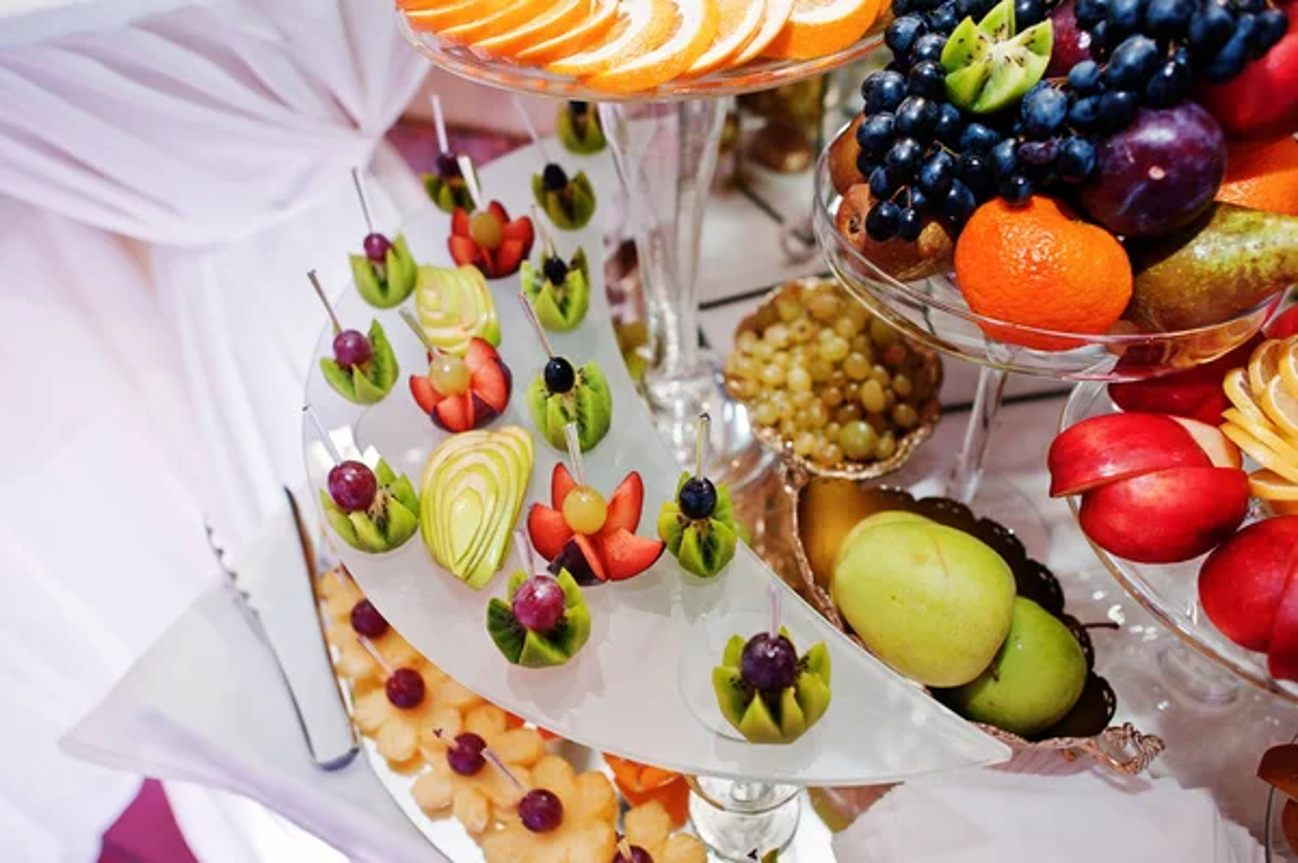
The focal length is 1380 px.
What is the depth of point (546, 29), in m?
0.68
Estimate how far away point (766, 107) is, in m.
1.12
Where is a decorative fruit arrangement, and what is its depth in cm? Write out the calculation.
Position in the image: (950, 606)
Endpoints: (799, 494), (1106, 723)
Apparent size = √((1106 - 799)² + (723 - 494)²) = 383 px
Real size ≈ 18.5 cm
Distance from the camera = focal length · real size / apparent size = 1380 · 18.5 / 383 = 66.7 cm
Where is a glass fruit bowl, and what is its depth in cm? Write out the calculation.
Position in the image: (974, 340)
Endpoints: (831, 267), (1216, 357)
Apparent size = √((1216 - 831)² + (357 - 267)²) = 395 px
Real size ≈ 18.1 cm
Distance from the camera = focal length · real size / apparent size = 1380 · 18.1 / 395 = 63.2 cm
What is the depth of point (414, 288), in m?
0.85
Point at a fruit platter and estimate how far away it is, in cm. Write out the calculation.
Position in the image: (576, 524)
Endpoints: (355, 290), (823, 784)
Apparent size = √((823 - 355)² + (784 - 290)²) = 680 px
Real size ≈ 33.5 cm
Distance from the camera = focal length · real size / apparent size = 1380 · 33.5 / 680 = 68.0 cm
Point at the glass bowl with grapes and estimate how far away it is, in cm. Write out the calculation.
Position in the image: (831, 383)
Endpoints: (740, 323), (922, 442)
Apparent size = √((922 - 740)² + (442 - 323)²) = 217 px
Real size ≈ 13.0 cm
Distance from the camera = focal length · real size / apparent size = 1380 · 13.0 / 217 = 82.7 cm
